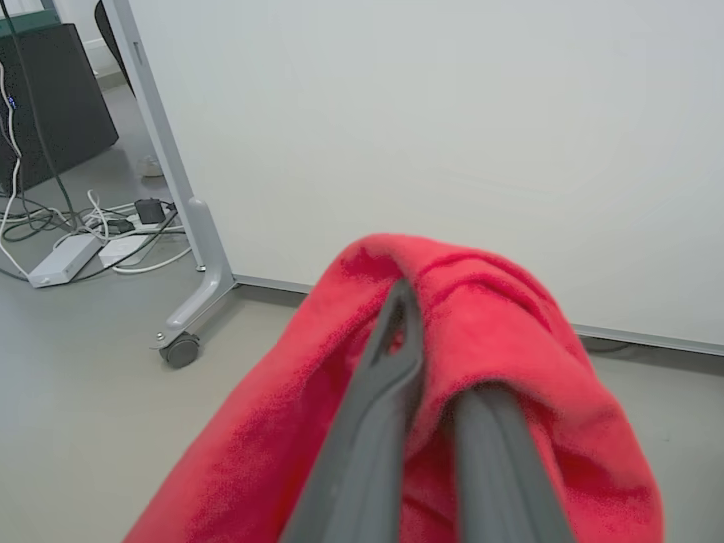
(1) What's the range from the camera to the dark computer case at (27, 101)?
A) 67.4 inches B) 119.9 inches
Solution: A) 67.4 inches
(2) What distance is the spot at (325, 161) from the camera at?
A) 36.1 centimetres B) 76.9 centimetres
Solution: B) 76.9 centimetres
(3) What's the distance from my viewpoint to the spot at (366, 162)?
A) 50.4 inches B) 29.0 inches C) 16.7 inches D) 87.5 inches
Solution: B) 29.0 inches
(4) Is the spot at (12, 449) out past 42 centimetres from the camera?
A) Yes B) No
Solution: A) Yes
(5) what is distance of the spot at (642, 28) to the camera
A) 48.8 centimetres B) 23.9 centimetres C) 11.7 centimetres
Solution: A) 48.8 centimetres
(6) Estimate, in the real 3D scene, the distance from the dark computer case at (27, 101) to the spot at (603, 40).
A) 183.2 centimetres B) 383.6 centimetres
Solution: A) 183.2 centimetres
